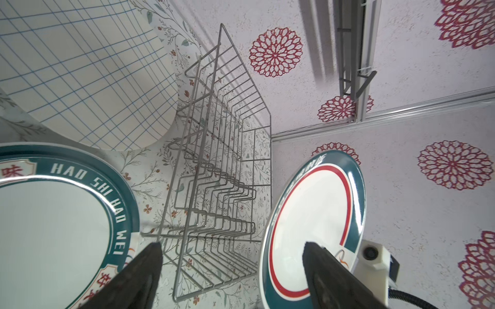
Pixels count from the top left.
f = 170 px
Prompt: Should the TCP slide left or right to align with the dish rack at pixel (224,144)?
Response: left

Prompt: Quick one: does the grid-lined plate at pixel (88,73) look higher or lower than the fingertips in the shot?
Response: higher

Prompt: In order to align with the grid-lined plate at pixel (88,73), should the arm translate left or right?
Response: left

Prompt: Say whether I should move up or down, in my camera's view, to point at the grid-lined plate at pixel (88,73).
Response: up

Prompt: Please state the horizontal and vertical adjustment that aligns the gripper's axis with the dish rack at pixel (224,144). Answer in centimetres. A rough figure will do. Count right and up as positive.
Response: [-2, -12]

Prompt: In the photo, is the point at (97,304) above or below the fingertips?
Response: below

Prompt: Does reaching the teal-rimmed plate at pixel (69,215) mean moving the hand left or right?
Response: left

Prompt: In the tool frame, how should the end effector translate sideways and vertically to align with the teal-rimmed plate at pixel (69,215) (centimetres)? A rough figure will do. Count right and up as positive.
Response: [-19, -6]

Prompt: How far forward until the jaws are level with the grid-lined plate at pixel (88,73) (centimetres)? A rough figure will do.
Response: 21

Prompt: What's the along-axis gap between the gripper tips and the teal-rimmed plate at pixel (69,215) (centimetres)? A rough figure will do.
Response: 9

